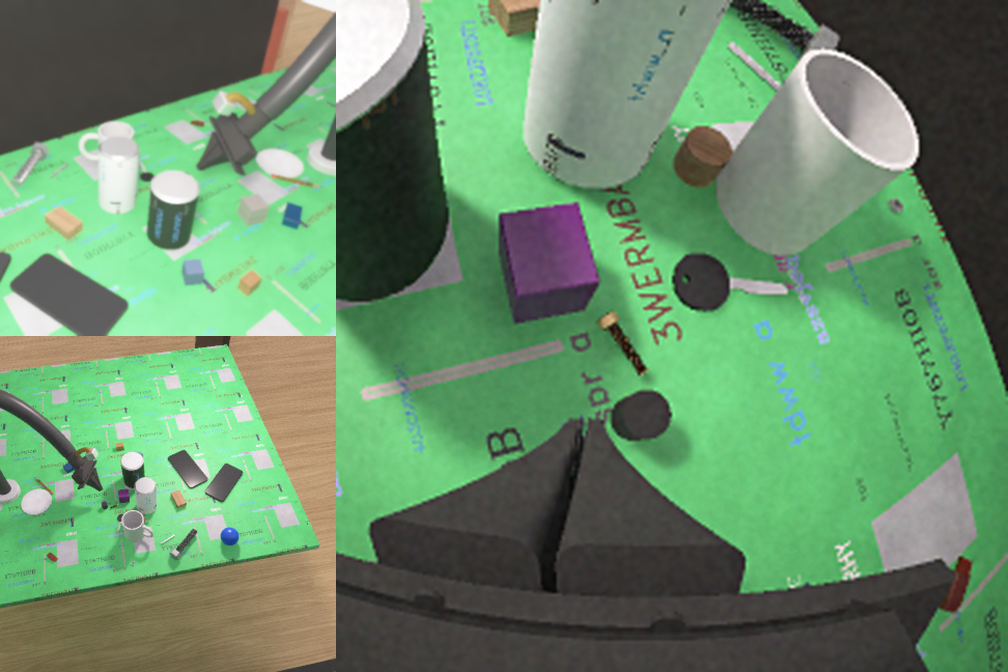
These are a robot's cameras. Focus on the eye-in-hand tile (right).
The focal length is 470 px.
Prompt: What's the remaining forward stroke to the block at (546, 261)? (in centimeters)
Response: The block at (546, 261): 5cm.

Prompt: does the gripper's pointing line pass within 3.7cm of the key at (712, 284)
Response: no

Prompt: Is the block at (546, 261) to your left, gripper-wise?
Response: yes

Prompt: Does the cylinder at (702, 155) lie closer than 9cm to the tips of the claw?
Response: no

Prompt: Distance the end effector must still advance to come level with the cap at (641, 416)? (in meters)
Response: 0.04m from the fingertips.

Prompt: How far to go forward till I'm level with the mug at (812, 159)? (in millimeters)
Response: About 62mm.

